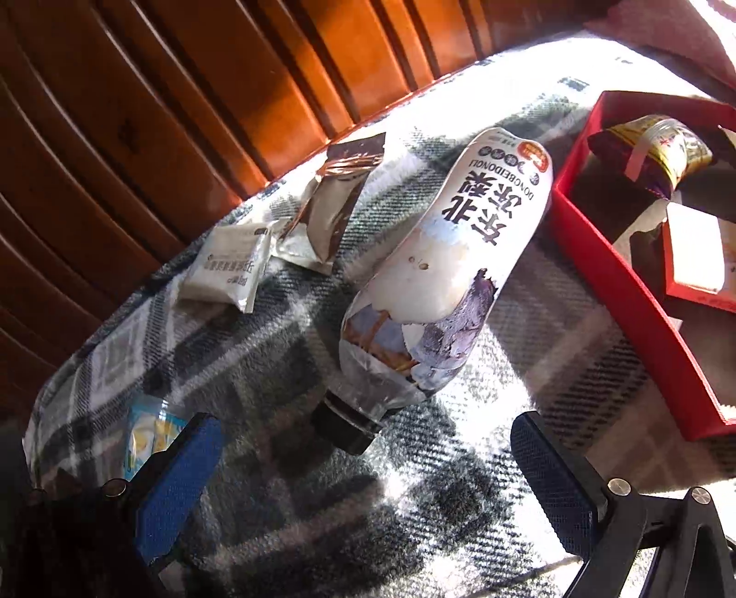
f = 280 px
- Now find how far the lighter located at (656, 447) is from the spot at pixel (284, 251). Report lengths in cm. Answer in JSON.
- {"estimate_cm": null}
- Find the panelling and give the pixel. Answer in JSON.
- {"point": [160, 116]}
